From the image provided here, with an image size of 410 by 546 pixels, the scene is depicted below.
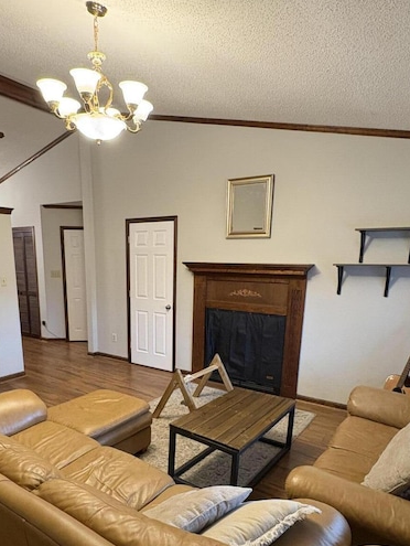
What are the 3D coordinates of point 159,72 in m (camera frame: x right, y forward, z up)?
(-0.39, 3.32, 1.54)

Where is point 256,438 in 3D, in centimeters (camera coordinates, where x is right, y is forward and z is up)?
(32, 220, -104)

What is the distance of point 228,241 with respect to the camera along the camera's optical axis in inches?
179

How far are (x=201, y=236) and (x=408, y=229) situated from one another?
2162 mm

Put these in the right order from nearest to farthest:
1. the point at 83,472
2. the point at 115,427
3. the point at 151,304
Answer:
the point at 83,472 → the point at 115,427 → the point at 151,304

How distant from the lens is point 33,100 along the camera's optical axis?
4.33 m

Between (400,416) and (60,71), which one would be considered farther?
(60,71)

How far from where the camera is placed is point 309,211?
408 centimetres

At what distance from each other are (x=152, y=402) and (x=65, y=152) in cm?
402

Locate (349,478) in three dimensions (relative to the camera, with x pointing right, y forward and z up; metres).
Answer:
(0.74, 1.82, -1.06)

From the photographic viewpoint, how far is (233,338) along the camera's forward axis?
174 inches

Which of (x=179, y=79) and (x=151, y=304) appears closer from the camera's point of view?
(x=179, y=79)

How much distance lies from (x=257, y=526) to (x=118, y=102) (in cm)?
451

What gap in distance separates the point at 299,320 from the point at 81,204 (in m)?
4.19

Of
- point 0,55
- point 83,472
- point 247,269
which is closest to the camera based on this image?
point 83,472

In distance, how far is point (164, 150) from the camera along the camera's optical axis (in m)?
4.97

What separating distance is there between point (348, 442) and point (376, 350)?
5.74 ft

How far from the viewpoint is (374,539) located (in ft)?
4.45

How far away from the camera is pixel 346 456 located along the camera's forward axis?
202 centimetres

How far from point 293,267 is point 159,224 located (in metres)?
1.89

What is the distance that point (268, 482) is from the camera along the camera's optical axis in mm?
2429

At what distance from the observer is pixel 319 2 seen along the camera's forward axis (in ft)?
6.43
